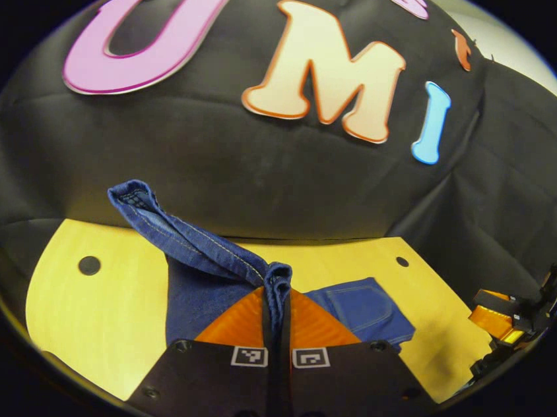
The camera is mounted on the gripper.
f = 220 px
If I'm looking through this camera, how far away is the spot at (253, 284)?
A. 38.6 cm B. 24.2 cm C. 15.2 cm D. 9.5 cm
=> C
What distance separates the spot at (367, 225) from the camera?
A. 58.8 cm B. 29.7 cm C. 15.0 cm D. 116.4 cm
=> A
Camera distance of the spot at (363, 144)?
A. 10.0 cm B. 40.4 cm C. 25.3 cm D. 15.9 cm
=> B
Which is farther away in this picture, the spot at (231, 282) or the spot at (355, 282)?
A. the spot at (231, 282) B. the spot at (355, 282)
=> B
How much distance separates the camera from the spot at (167, 144)?
A. 17.5 cm B. 28.4 cm
=> B
Now find how far the spot at (367, 225) is from the spot at (363, 144).
A. 29.4 cm B. 64.5 cm
=> A
